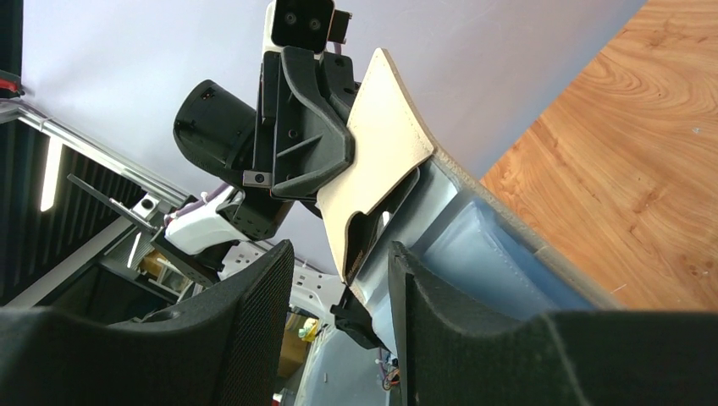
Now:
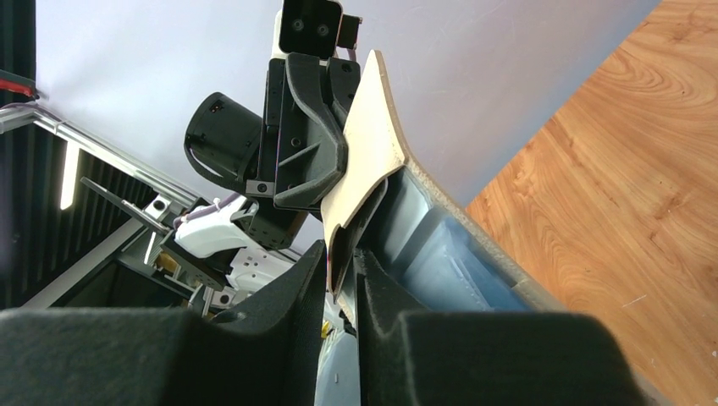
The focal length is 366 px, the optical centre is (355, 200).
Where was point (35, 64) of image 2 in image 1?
[21, 60]
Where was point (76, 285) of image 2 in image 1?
[56, 289]
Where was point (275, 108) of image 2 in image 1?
[271, 100]
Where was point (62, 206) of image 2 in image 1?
[42, 208]
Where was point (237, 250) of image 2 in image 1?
[228, 247]
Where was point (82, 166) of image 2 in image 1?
[65, 162]
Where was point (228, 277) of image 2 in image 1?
[219, 274]
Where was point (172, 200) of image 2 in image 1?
[161, 199]
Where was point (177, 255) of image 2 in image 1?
[167, 253]
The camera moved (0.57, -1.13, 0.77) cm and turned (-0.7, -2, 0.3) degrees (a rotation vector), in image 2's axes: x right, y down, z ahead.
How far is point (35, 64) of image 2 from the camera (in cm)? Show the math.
In image 1: (21, 60)
Lens distortion: small
With the camera's turn undone = (21, 60) rotated by (0.7, 2, -0.3) degrees = (42, 61)
Shift in x = 42 - 35 = 7 px, too small to triangulate
Depth by eye: about 78.9 cm
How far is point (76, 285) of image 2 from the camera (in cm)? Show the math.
In image 1: (56, 289)
Lens distortion: small
With the camera's turn undone = (56, 289) rotated by (0.7, 2, -0.3) degrees = (78, 283)
Shift in x = 78 - 76 = 2 px, too small to triangulate
Depth by eye: about 398.9 cm
